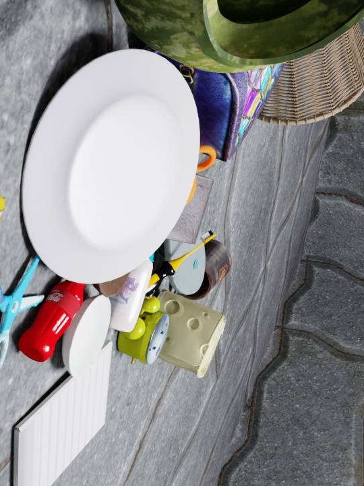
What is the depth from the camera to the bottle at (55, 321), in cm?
65.3
